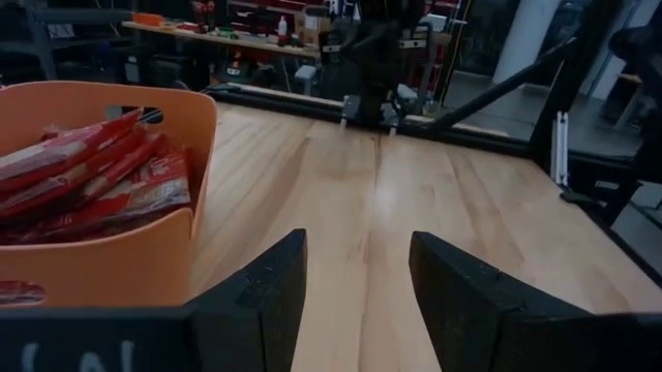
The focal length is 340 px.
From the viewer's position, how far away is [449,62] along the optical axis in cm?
339.8

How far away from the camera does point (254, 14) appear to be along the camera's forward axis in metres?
3.004

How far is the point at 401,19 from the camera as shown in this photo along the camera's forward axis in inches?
20.01

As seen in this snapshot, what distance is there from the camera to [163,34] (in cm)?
279.6

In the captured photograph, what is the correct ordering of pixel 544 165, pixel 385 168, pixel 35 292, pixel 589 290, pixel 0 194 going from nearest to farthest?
pixel 35 292
pixel 0 194
pixel 589 290
pixel 385 168
pixel 544 165

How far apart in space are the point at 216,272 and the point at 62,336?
0.273 meters

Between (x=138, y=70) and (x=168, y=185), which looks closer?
(x=168, y=185)

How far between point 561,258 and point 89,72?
4244 mm

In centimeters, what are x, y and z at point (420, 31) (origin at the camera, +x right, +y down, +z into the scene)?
(12.6, -23.0, 48.5)

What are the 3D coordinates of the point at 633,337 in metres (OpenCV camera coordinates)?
(0.033, 0.016, 0.037)

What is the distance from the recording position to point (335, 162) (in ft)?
1.770

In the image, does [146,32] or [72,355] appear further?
[146,32]

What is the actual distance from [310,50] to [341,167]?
2425 millimetres

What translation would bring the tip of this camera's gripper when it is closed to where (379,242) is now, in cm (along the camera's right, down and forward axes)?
(4.0, 3.9, 26.0)

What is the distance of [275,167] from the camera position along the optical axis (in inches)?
19.20

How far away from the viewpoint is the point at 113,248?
153 mm

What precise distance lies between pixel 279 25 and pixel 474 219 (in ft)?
9.569

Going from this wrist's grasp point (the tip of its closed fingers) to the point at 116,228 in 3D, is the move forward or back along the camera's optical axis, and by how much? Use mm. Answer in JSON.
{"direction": "forward", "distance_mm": 117}

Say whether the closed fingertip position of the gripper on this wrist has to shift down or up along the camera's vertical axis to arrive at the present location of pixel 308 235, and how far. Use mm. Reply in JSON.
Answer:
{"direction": "down", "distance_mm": 30}

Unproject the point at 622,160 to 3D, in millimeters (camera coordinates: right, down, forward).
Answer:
(593, -59, 680)

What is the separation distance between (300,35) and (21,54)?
2486mm

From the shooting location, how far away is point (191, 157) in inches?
14.61

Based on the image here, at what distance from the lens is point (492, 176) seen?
59.5 cm

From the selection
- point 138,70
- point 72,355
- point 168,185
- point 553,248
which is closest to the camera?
point 72,355

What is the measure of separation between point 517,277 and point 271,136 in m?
0.431

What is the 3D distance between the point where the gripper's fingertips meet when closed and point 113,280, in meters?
0.133

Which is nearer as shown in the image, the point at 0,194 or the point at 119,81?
the point at 0,194
